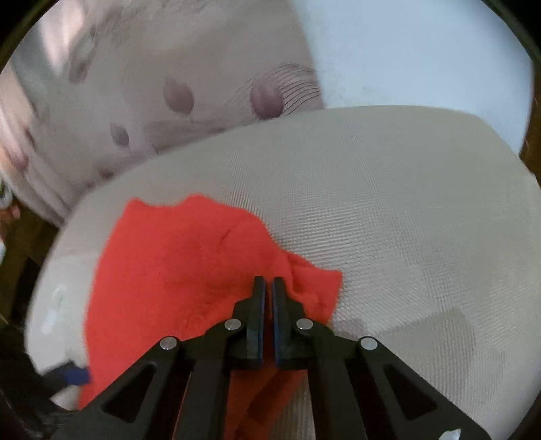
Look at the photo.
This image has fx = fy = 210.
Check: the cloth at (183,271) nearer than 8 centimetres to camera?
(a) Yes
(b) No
(b) No
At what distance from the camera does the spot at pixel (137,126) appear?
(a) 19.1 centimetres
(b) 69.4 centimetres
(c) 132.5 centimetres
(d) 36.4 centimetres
(d) 36.4 centimetres
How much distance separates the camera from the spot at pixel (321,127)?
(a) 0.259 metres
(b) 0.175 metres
(a) 0.259 metres
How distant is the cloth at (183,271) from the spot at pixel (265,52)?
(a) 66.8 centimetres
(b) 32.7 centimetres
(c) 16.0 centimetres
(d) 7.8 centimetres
(b) 32.7 centimetres
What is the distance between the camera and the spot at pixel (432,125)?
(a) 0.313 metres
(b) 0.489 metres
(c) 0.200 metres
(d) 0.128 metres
(c) 0.200 metres
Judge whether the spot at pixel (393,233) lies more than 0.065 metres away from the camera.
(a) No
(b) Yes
(b) Yes
